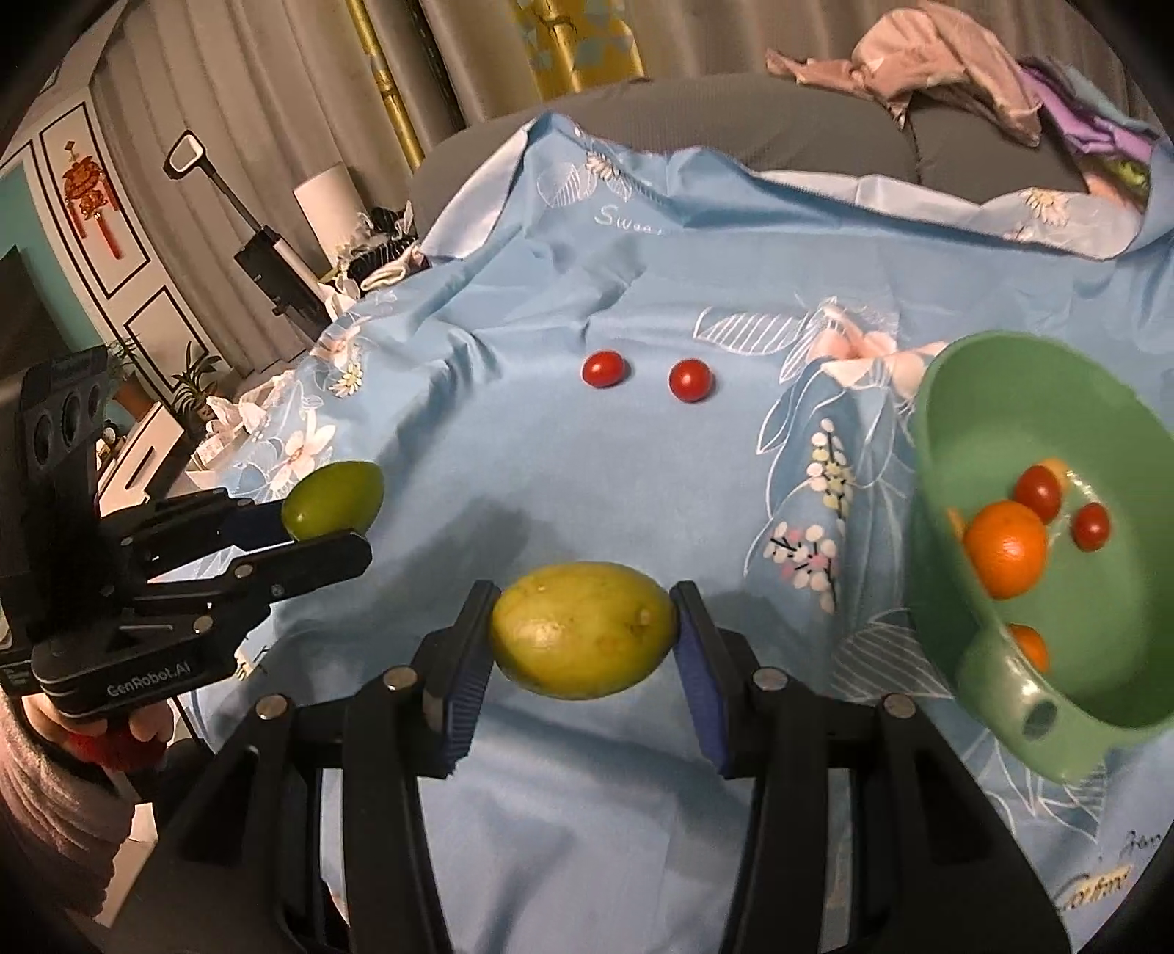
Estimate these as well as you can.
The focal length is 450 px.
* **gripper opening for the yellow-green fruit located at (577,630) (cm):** 4.3
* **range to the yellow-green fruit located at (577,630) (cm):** 9.4
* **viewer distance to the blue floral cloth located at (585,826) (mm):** 136
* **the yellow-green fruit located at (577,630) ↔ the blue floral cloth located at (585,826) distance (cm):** 11.0
